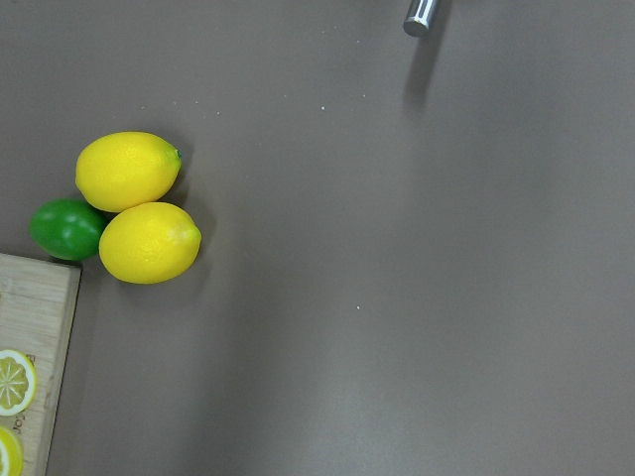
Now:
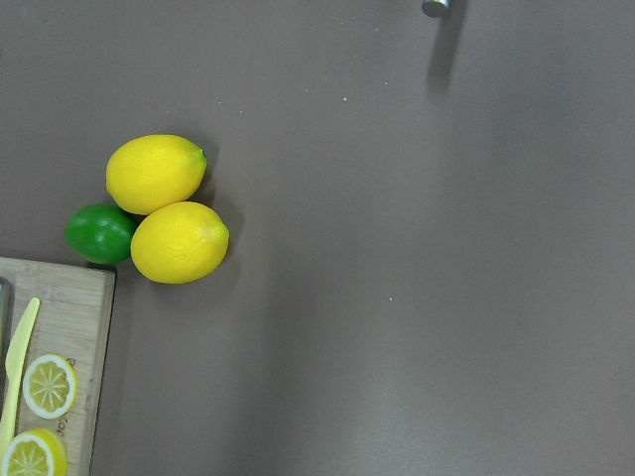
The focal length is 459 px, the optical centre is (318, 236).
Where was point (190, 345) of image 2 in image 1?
[157, 345]
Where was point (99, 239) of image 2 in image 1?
[66, 235]
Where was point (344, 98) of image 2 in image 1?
[322, 107]
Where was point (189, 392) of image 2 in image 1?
[153, 392]
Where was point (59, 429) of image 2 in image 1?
[15, 427]
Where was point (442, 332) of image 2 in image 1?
[406, 342]
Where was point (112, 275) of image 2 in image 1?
[77, 271]
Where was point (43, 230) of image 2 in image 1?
[5, 221]
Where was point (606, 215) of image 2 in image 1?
[564, 237]
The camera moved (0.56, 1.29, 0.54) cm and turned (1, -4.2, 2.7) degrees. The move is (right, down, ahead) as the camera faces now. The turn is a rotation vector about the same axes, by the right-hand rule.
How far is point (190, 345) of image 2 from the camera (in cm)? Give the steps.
In image 1: (157, 345)
Lens distortion: small
With the camera's turn undone = (157, 345) rotated by (-1, 4.2, -2.7) degrees = (199, 358)
Shift in y = 358 - 345 = 13 px
Pixels from centre = 358 - 236 = 122 px
Depth = (focal length * move down - pixels from centre * move ahead) / shift = (459 * 1.29 - 122 * 0.54) / 13 = (592.11 - 65.88) / 13 = 526.23 / 13 = 40.5 cm
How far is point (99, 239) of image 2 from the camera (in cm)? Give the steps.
In image 1: (66, 235)
Lens distortion: small
With the camera's turn undone = (66, 235) rotated by (-1, 4.2, -2.7) degrees = (108, 254)
Shift in y = 254 - 239 = 15 px
Pixels from centre = 254 - 236 = 18 px
Depth = (focal length * move down - pixels from centre * move ahead) / shift = (459 * 1.29 - 18 * 0.54) / 15 = (592.11 - 9.72) / 15 = 582.39 / 15 = 38.8 cm
